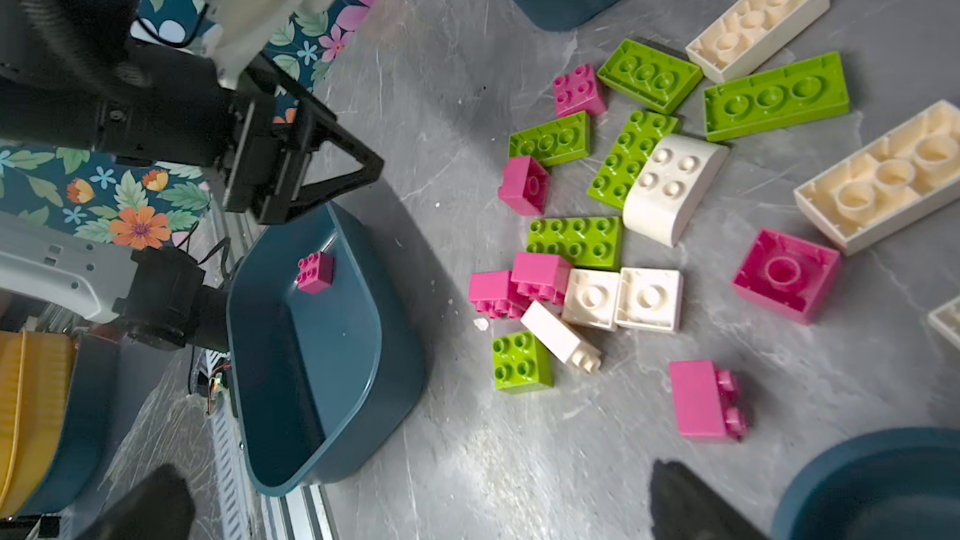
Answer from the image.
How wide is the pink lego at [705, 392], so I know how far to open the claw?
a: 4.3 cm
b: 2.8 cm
b: 2.8 cm
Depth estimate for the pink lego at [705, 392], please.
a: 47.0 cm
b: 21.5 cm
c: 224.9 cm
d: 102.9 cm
b: 21.5 cm
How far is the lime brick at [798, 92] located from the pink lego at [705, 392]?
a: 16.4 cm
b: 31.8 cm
a: 16.4 cm
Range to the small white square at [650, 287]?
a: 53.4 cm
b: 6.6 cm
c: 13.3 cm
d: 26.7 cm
d: 26.7 cm
